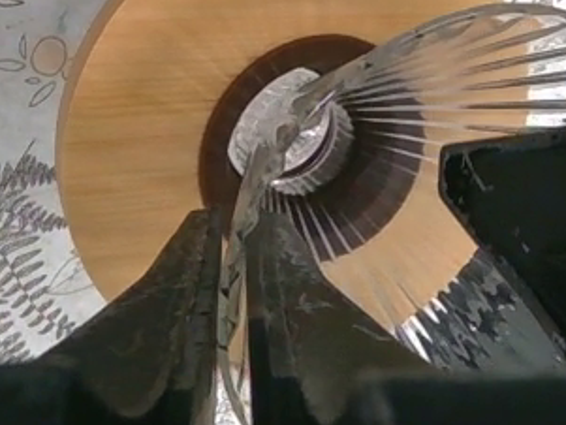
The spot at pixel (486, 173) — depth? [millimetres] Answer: I'd say 171 mm.
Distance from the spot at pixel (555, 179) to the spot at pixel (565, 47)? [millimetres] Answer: roughly 38 mm
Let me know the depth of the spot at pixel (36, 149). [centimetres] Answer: The depth is 26.5 cm.
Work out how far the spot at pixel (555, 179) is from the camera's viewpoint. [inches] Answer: Estimated at 6.2 in.
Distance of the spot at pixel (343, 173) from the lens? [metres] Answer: Roughly 0.209 m.
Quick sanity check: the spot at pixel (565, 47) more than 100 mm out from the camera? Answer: Yes
